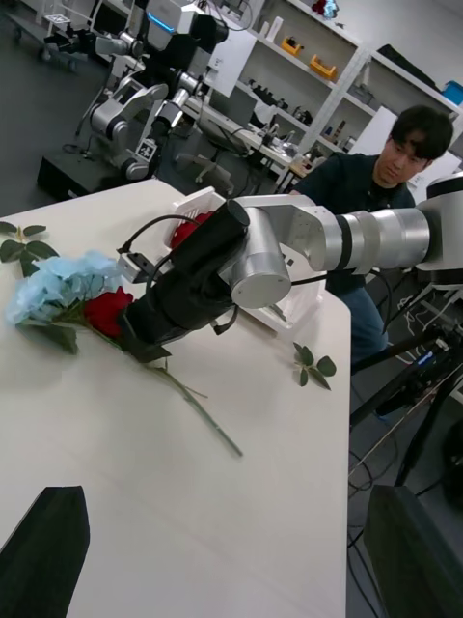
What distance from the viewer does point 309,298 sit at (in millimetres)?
840

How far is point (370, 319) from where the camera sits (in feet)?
5.324

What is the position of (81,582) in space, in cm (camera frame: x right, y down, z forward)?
(-13.2, 24.4, 33.4)

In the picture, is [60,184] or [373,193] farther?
[60,184]

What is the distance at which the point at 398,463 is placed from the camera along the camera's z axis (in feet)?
6.737

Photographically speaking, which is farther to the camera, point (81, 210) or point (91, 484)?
point (81, 210)

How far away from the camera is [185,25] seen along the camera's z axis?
189.0 centimetres

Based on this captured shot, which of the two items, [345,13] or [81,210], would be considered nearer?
[81,210]

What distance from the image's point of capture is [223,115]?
115.50 inches

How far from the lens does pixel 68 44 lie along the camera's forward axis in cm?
177.9

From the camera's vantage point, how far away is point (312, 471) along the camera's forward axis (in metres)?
0.575

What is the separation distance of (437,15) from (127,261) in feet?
19.186

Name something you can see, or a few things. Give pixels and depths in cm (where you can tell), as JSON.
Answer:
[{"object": "blue flower", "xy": [55, 285], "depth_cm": 50.4}, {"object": "person", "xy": [385, 182]}, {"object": "red flower", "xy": [189, 230]}]

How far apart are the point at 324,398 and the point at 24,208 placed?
2025 mm

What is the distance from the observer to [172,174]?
367.6 centimetres

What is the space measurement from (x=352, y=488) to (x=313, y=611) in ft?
4.885

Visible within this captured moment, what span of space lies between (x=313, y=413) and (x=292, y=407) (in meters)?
0.048

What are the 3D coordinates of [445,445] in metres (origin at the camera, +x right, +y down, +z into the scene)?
(1.336, 0.845, 2.320)
